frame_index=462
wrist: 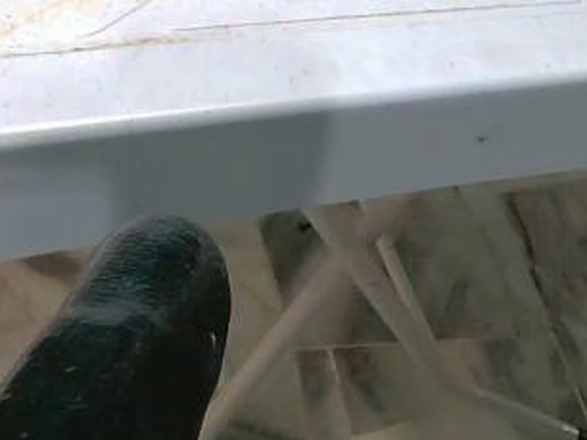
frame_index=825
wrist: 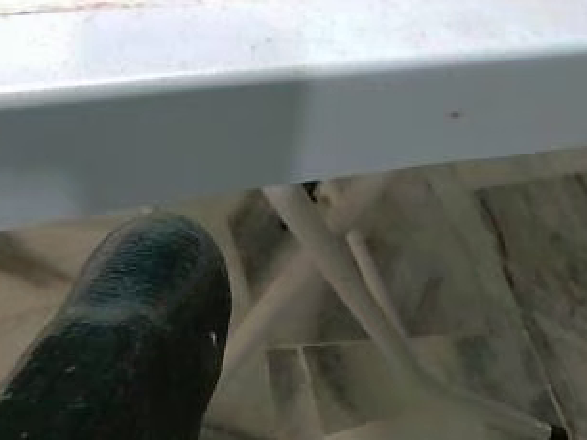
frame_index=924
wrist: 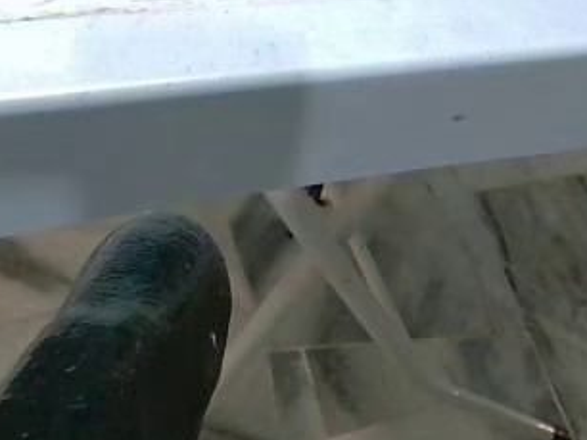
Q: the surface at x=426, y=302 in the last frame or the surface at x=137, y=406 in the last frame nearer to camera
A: The surface at x=137, y=406 in the last frame.
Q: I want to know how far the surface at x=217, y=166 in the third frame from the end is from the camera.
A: 0.195 m.
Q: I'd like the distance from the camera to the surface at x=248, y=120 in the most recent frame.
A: 0.192 m.
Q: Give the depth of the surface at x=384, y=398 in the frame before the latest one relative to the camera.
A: 0.902 m.
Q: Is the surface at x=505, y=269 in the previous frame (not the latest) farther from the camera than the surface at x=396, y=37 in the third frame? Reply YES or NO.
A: YES.
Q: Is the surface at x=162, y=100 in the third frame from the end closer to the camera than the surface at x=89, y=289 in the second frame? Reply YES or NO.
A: NO.
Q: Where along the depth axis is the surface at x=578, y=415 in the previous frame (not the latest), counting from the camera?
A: 0.916 m.
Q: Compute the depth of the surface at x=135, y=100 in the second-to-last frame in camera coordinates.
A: 0.180 m.
